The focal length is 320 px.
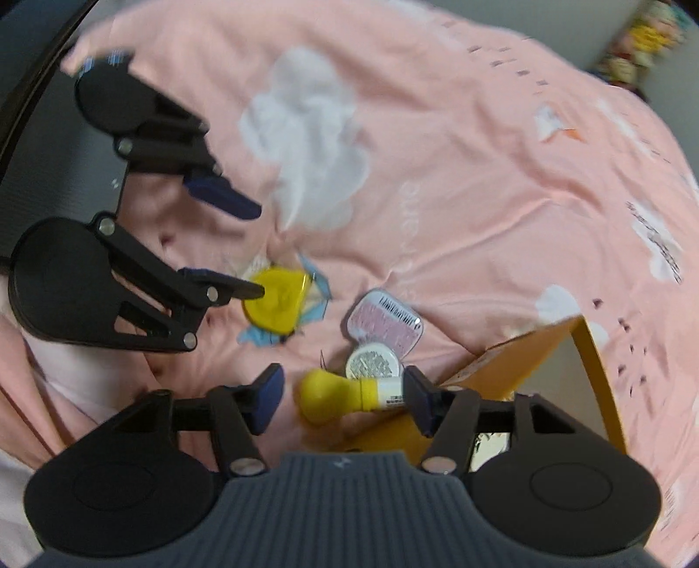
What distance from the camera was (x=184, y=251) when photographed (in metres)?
0.217

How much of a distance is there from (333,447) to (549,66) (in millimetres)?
720

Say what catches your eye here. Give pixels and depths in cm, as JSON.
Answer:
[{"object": "yellow bottle", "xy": [345, 393], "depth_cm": 21.2}]

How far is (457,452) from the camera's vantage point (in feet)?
0.200

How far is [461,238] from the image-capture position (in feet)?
0.963

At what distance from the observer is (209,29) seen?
0.581 ft

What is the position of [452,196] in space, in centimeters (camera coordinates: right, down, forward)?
(10.0, -8.9, 28.3)

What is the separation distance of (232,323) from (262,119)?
6.77 inches

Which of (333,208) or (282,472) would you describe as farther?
(333,208)

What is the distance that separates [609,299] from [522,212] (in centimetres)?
14.6

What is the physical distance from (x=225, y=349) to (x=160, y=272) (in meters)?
0.152

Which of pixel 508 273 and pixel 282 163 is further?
pixel 508 273

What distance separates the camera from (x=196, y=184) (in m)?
0.157

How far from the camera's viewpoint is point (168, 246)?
20.9 cm

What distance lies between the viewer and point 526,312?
27.0 cm

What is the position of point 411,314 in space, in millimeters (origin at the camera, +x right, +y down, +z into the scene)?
(54, 18, 264)

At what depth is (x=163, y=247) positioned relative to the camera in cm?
20.7

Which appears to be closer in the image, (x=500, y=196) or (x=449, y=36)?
(x=500, y=196)
